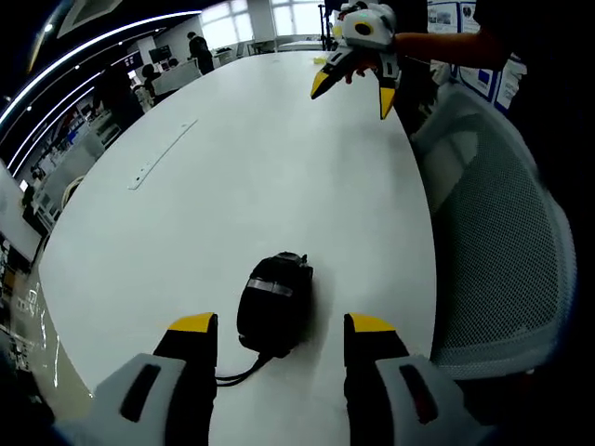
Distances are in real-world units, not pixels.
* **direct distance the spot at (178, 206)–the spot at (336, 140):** 307 millimeters.
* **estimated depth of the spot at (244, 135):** 389 millimeters.
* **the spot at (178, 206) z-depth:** 292 millimeters.
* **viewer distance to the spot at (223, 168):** 330 millimeters.
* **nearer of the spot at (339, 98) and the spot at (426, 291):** The spot at (426, 291).
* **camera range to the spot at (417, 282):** 191 millimeters.
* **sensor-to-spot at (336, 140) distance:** 345 millimeters.
